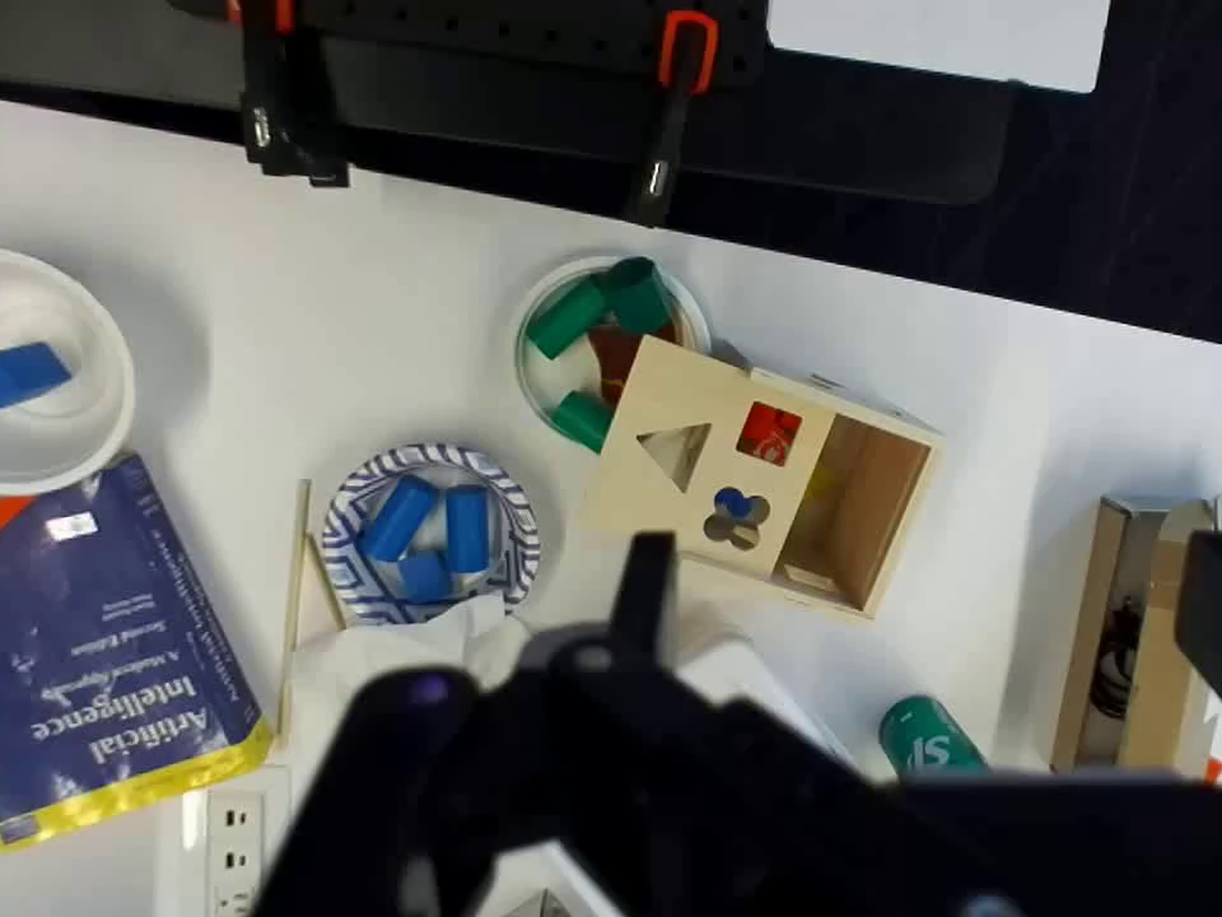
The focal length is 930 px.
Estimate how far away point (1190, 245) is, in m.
1.715
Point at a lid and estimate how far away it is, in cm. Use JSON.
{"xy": [721, 470], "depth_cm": 64.5}
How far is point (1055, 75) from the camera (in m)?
0.689
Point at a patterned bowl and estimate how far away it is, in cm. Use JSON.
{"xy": [522, 510], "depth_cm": 68.4}
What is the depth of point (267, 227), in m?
0.628
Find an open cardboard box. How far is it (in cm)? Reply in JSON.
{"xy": [1081, 638], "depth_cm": 83.0}
